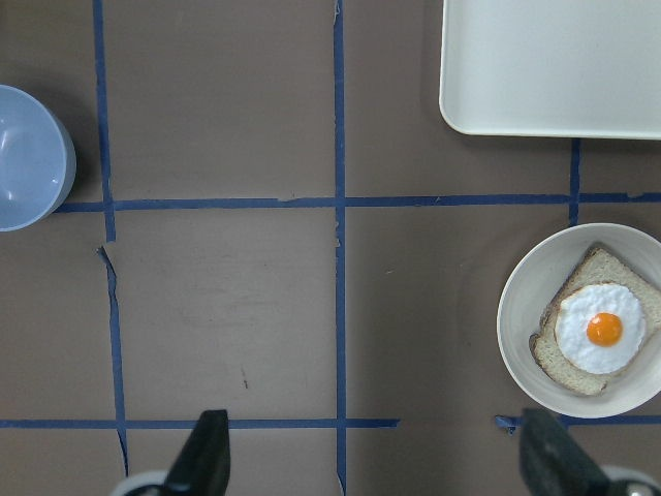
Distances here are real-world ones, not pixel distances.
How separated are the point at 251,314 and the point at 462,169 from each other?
0.265 m

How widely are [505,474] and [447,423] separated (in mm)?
87

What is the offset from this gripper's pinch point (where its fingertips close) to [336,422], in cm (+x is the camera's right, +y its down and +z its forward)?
(-0.9, 12.9, 35.9)

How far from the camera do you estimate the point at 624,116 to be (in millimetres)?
479

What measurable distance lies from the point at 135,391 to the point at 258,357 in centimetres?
13.9

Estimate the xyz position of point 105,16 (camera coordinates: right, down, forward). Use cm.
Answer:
(-22.8, -23.4, 47.8)

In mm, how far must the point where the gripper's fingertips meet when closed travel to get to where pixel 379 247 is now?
345

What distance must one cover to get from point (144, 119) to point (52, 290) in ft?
0.679

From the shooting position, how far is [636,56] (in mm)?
473

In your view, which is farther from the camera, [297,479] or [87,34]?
[297,479]

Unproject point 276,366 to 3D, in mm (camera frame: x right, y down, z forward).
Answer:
(-61, 125, 513)

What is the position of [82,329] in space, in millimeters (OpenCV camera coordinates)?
(-269, 85, 512)

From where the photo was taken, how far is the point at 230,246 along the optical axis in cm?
50.1

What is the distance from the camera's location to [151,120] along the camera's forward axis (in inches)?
19.22

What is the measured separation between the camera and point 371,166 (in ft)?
1.607

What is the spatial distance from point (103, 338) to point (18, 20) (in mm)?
336

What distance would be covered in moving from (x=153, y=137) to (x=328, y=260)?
0.720 ft

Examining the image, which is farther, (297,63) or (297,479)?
(297,479)

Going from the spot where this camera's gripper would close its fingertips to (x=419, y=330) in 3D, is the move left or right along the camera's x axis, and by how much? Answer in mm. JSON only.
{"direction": "right", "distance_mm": 79}

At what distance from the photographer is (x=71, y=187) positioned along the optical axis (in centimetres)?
49.6

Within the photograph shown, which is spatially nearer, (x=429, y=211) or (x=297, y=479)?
(x=429, y=211)

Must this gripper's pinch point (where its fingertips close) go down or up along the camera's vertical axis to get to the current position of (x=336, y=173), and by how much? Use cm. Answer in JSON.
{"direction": "up", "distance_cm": 13.6}

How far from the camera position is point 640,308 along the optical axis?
0.473 m

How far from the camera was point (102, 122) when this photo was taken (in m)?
0.489

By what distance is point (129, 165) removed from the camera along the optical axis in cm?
49.3
